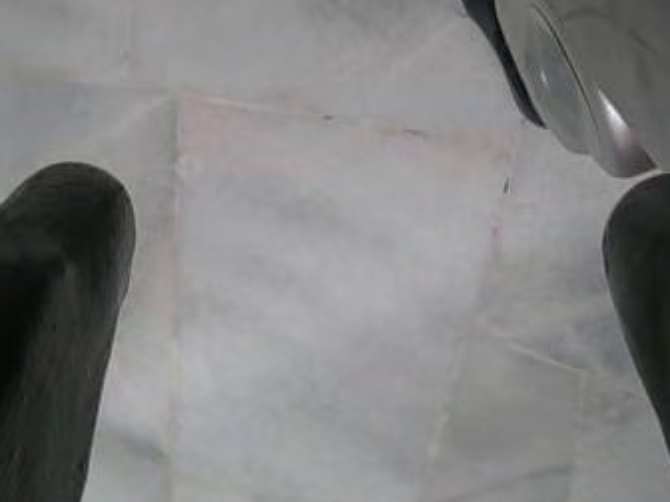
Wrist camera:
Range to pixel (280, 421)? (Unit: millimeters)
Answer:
719 mm
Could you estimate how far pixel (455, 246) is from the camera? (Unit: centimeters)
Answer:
63.3 cm
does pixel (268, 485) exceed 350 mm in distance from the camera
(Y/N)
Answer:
Y
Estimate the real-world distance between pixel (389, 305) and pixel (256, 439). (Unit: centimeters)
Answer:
18.2 cm
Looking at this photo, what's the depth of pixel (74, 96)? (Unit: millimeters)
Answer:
613 mm
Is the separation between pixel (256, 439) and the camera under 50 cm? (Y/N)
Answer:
N
